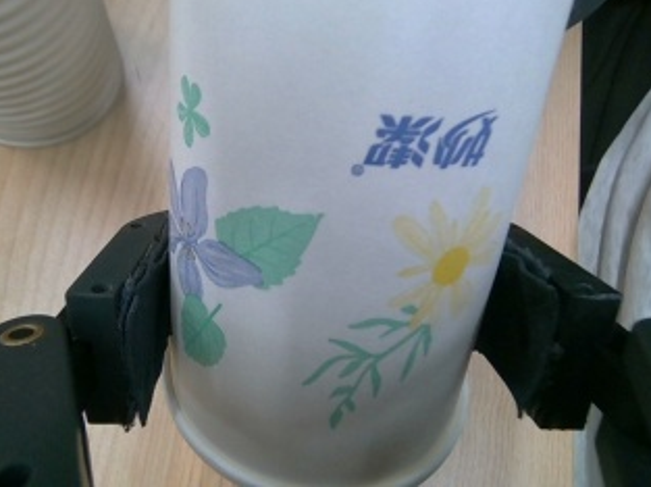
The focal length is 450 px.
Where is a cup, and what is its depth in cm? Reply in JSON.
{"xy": [350, 196], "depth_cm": 5.9}
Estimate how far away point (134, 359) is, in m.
0.077
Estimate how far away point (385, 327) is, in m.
0.068
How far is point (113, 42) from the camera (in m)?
0.184
